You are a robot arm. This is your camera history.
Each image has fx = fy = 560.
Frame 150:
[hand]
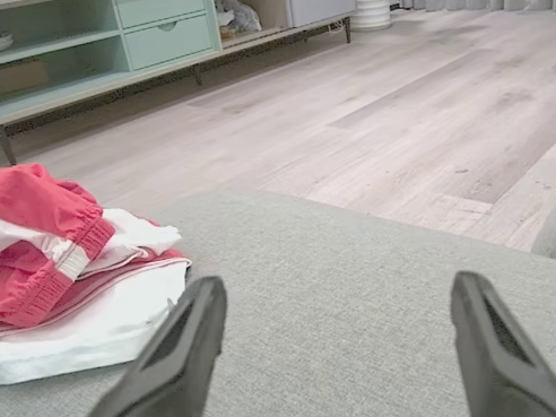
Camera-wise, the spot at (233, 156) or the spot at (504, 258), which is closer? The nearer one is the spot at (504, 258).
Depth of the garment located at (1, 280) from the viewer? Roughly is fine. Close to 15 in.
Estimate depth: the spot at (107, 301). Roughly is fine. It's 16 in away.
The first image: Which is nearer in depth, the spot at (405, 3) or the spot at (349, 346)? It looks like the spot at (349, 346) is nearer.
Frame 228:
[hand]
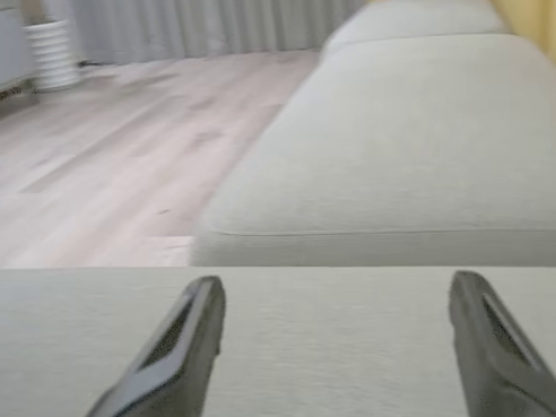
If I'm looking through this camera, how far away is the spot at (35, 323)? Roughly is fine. Around 17 in.
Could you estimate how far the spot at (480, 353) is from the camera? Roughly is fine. Roughly 3 in.
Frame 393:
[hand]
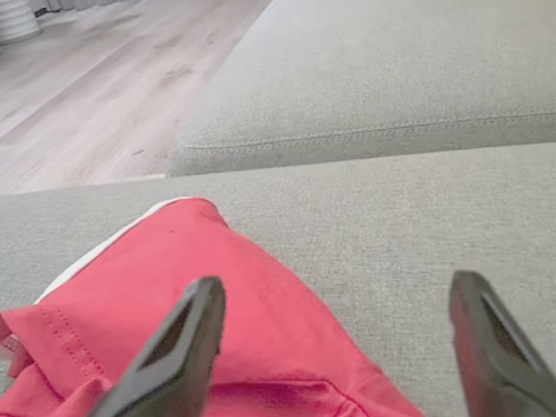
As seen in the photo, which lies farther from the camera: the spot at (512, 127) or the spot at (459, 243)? Farther: the spot at (512, 127)
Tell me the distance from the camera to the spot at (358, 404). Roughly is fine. Approximately 7 in.
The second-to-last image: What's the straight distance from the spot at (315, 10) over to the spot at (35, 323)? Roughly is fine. approx 139 in
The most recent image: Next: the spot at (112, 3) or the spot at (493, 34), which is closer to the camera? That would be the spot at (493, 34).
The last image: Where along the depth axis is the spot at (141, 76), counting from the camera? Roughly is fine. It's about 87 in away.
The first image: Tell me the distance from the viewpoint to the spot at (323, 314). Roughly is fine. Somewhere near 14 in.
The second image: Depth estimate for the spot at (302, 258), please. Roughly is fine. 24 in from the camera.
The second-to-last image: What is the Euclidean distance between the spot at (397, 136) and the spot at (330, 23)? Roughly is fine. roughly 123 in
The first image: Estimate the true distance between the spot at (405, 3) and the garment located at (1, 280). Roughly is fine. 161 in
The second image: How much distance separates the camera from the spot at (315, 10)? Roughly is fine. I'd estimate 144 in.
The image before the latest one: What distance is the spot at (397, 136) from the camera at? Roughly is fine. The depth is 29 in.
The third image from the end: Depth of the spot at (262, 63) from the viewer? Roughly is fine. Close to 116 in.
